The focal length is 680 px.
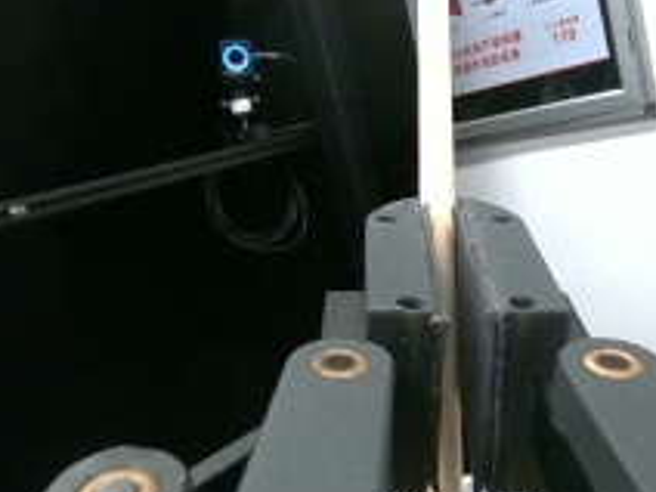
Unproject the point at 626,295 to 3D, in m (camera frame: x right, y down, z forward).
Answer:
(0.668, 0.111, 1.457)

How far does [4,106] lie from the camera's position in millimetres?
1196

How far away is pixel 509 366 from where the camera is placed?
0.077 metres

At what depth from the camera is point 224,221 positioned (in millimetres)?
1473

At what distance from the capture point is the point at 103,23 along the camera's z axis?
130.5cm

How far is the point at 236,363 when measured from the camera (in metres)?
1.505

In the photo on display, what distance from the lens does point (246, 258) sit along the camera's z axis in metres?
1.517

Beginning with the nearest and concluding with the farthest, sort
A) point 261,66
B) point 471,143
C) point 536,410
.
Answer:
1. point 536,410
2. point 261,66
3. point 471,143

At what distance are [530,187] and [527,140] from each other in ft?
0.366

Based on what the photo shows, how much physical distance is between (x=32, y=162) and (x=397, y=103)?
764 millimetres

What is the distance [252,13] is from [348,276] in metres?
0.655

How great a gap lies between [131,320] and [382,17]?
2.766ft

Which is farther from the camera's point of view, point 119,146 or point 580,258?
point 580,258

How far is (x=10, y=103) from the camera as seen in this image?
1.203m

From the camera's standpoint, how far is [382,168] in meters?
1.571

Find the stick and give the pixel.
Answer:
(434, 41)

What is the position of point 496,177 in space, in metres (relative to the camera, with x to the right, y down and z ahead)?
(0.414, -0.166, 1.609)
